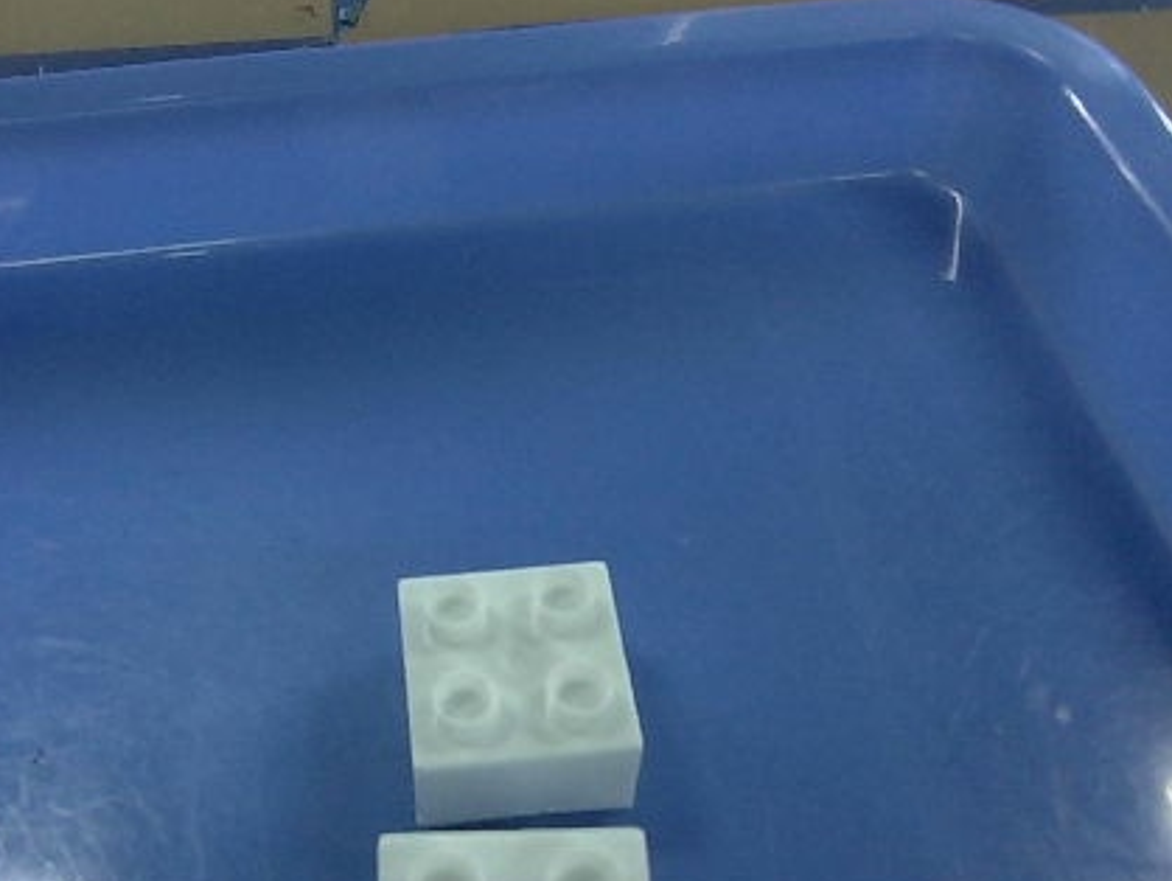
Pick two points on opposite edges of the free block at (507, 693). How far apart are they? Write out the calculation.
Physical size ≈ 3.2 cm
Endpoints: (406, 702), (630, 683)
Size in pixels = sqrt((630 - 406)^2 + (702 - 683)^2) = 225 px
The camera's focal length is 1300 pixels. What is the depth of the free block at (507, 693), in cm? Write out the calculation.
Distance = focal length * physical size / size in pixels = 1300 * 3.2 / 225 = 18.5 cm
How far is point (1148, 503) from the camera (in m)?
0.223
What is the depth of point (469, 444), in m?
0.238
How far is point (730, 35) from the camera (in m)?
0.264
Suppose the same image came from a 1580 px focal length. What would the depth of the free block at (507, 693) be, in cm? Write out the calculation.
Distance = focal length * physical size / size in pixels = 1580 * 3.2 / 225 = 22.5 cm
